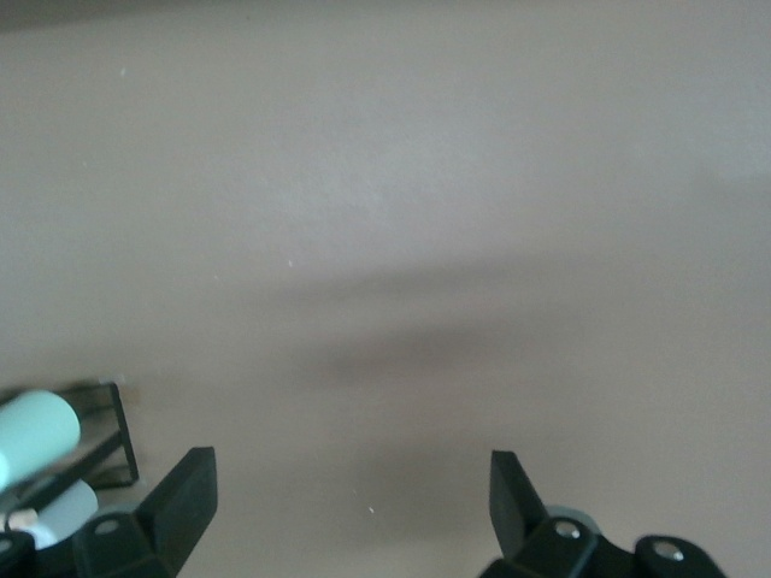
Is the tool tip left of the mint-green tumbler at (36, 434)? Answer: No.
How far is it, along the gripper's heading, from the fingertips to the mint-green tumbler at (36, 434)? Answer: 10.8 in.
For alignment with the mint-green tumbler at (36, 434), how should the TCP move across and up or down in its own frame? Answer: 12.8 in left / 4.4 in down.
